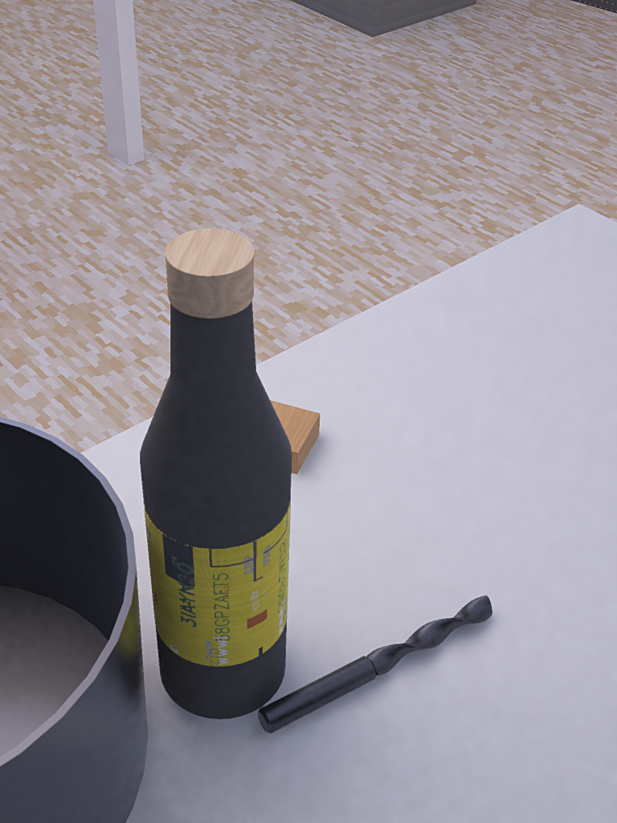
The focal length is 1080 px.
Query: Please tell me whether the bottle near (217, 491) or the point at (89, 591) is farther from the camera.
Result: Looks like the point at (89, 591).
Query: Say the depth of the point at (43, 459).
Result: Looks like 47.2 cm.
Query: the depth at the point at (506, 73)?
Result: The camera is 286.7 cm from the point at (506, 73).
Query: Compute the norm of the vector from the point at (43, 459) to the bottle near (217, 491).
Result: Around 10.9 cm.
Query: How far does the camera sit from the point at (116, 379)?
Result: 183.4 cm.
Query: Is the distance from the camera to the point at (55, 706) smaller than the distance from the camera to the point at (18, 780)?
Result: No.
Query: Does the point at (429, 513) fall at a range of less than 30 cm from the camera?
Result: No.
